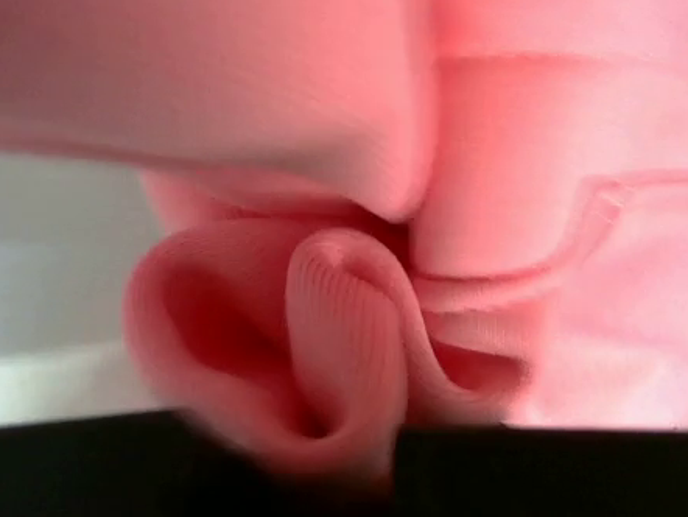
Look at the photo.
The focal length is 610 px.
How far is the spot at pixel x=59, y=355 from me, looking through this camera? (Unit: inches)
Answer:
It's 6.3 inches away.
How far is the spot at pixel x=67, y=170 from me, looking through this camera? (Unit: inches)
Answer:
It's 4.8 inches away.
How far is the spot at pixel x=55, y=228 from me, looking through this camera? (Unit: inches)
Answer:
It's 5.1 inches away.
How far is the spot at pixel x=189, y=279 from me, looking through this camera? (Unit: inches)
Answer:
It's 3.4 inches away.
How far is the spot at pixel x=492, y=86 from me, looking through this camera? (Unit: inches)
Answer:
It's 3.7 inches away.
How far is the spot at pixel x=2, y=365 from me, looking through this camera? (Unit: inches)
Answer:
It's 6.2 inches away.
